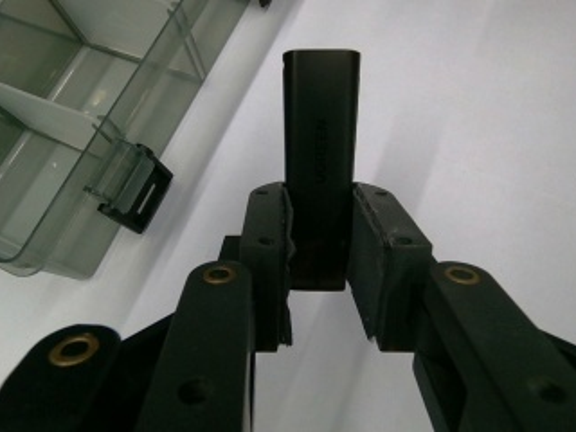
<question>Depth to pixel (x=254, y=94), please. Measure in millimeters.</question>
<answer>170</answer>
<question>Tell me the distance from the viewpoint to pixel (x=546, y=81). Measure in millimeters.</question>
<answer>162</answer>
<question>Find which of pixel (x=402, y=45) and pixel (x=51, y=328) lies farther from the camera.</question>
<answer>pixel (x=402, y=45)</answer>
